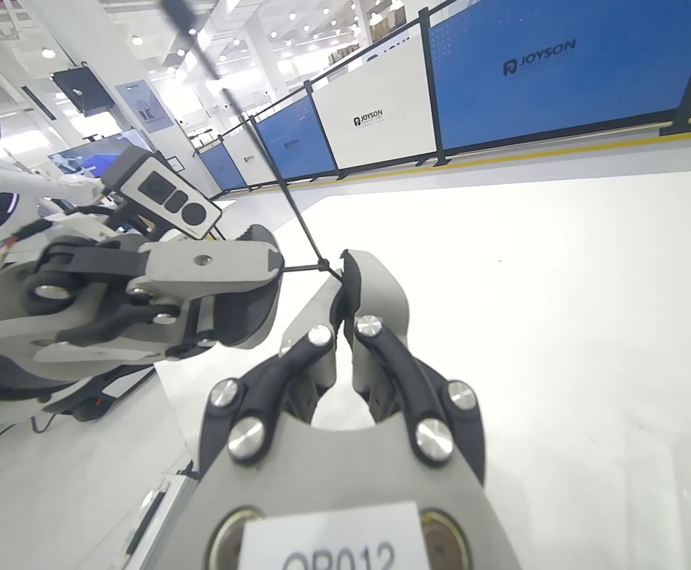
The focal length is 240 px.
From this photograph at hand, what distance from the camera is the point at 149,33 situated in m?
3.490

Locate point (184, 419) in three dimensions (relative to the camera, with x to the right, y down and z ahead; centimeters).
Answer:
(-20.4, 17.7, 28.0)

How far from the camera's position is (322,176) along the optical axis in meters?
3.012

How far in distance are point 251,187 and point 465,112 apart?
317.8 centimetres

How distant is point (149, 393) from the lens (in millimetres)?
1280

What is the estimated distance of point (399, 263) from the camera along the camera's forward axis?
1.193 ft

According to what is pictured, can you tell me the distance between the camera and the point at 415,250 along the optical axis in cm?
37.3

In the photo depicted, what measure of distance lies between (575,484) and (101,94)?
4.337 metres

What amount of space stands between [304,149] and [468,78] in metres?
1.838

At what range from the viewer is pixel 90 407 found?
1.214 meters

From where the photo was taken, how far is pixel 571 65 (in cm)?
132.9

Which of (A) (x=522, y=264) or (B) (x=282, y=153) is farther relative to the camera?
(B) (x=282, y=153)

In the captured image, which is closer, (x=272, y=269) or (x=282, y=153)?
(x=272, y=269)

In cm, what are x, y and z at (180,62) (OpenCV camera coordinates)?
(-285.2, -327.4, 382.9)

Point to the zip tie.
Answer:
[325, 263]

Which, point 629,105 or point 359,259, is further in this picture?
point 629,105

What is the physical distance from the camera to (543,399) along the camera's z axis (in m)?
0.179

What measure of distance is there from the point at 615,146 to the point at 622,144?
0.030m
